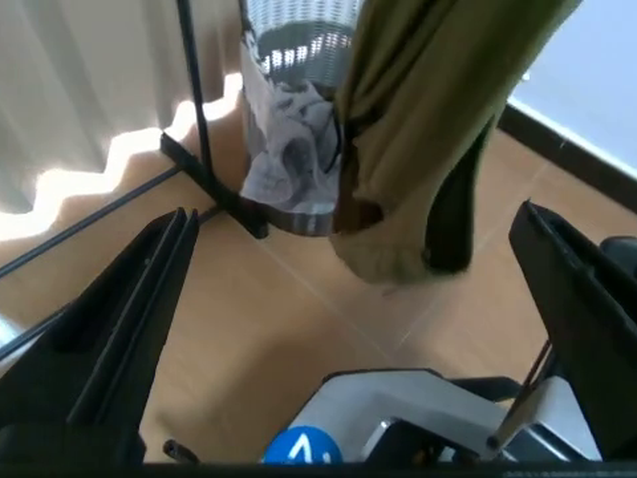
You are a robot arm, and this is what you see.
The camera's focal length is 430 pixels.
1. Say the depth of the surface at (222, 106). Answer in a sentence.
The surface at (222, 106) is at a depth of 46.9 inches.
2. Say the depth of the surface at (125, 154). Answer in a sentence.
The surface at (125, 154) is at a depth of 41.9 inches.
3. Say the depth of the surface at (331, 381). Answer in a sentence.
The surface at (331, 381) is at a depth of 23.0 inches.
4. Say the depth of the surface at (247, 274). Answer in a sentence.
The surface at (247, 274) is at a depth of 37.6 inches.
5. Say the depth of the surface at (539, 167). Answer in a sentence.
The surface at (539, 167) is at a depth of 50.7 inches.
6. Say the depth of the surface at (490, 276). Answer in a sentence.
The surface at (490, 276) is at a depth of 41.4 inches.
